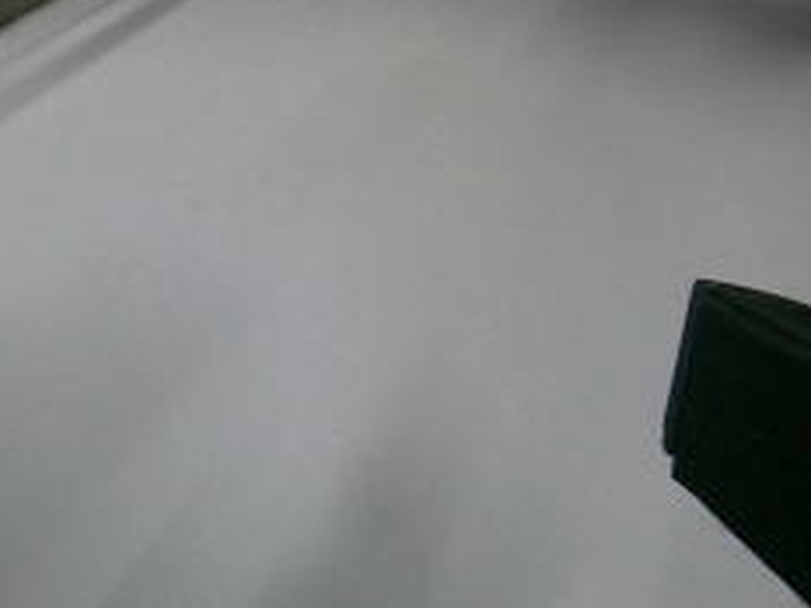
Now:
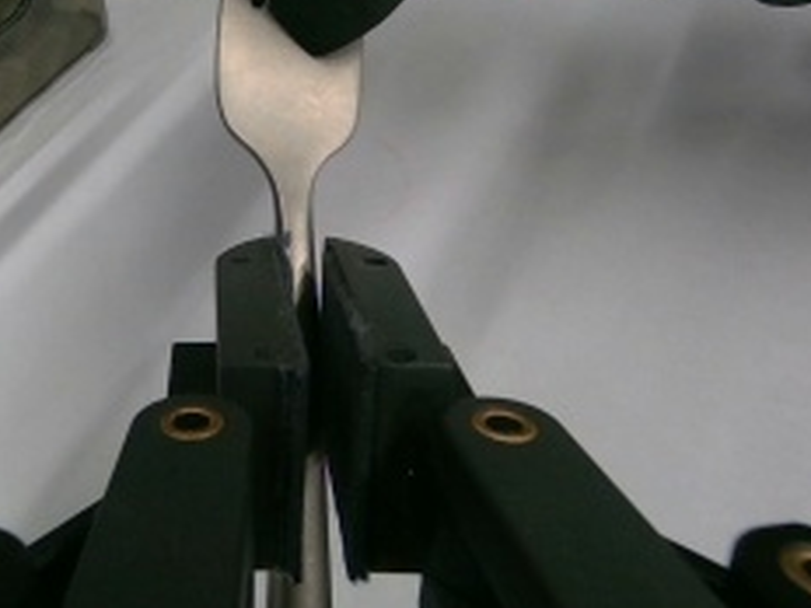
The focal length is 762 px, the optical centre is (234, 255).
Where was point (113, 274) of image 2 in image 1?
[193, 78]
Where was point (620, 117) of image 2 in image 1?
[590, 39]
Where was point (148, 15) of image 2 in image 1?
out of view
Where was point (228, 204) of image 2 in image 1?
[285, 49]
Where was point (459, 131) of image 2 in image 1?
[467, 30]
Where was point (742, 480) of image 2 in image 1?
[679, 258]
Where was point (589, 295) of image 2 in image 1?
[566, 140]
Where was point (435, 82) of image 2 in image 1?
out of view
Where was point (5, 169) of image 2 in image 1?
[102, 3]
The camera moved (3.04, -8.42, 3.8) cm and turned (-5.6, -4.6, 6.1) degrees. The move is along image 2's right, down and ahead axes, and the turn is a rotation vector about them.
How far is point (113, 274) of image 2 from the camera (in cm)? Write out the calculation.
Match in image 1: (193, 78)
Lens distortion: small
Without the rotation = (193, 78) rotated by (5.6, 4.6, -6.1) degrees = (231, 0)
Parallax in y = 0 - 274 = -274 px
Pixels from centre = 0 - 255 = -255 px
Depth = (focal length * move down - pixels from centre * move ahead) / parallax = (762 * (-8.42) - (-255) * 3.8) / (-274) = (-6416.04 - (-969)) / (-274) = -5447.04 / (-274) = 19.9 cm
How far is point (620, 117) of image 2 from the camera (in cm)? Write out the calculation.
Match in image 1: (590, 39)
Lens distortion: small
Without the rotation = (590, 39) rotated by (5.6, 4.6, -6.1) degrees = (651, -99)
Parallax in y = -99 - 117 = -216 px
Pixels from centre = -99 - 255 = -354 px
Depth = (focal length * move down - pixels from centre * move ahead) / parallax = (762 * (-8.42) - (-354) * 3.8) / (-216) = (-6416.04 - (-1345.2)) / (-216) = -5070.84 / (-216) = 23.5 cm
